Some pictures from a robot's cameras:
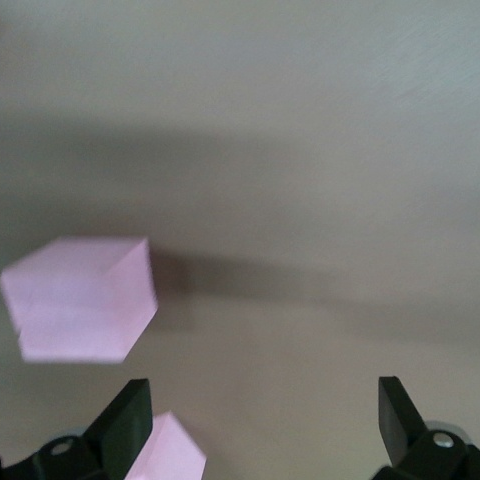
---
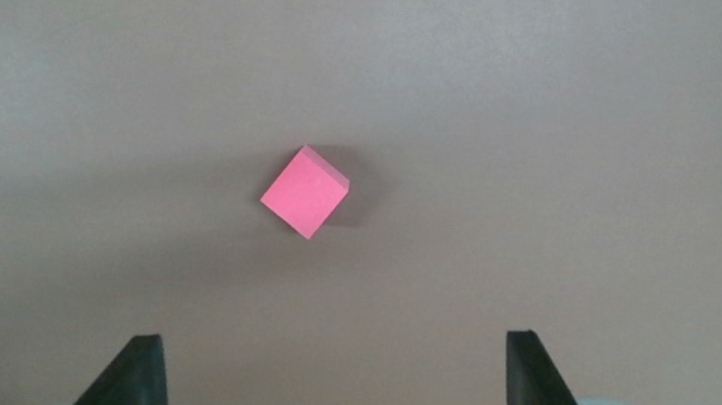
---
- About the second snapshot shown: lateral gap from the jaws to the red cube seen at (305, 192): Left: 5.1 centimetres
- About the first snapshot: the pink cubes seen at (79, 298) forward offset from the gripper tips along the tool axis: 6.2 centimetres
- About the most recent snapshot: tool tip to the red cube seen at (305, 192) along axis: 37.4 centimetres
